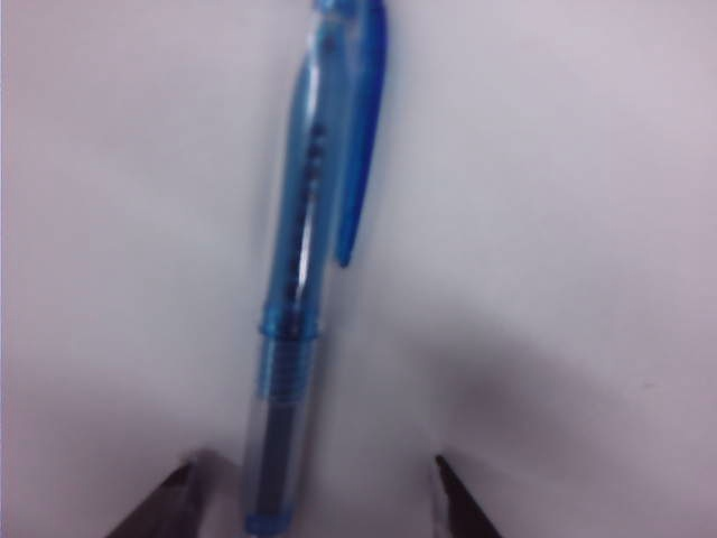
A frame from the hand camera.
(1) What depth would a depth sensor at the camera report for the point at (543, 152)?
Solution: 9.8 centimetres
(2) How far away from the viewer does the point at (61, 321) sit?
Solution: 10.5 centimetres
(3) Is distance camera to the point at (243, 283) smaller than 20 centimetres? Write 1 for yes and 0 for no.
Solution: 1
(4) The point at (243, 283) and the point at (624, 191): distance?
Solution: 7.7 centimetres
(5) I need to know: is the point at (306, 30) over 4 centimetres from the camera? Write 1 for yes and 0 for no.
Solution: 1
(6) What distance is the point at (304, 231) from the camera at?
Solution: 8.6 centimetres
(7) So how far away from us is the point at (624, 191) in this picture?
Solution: 9.9 centimetres
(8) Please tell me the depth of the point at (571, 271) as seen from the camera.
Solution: 10.3 centimetres
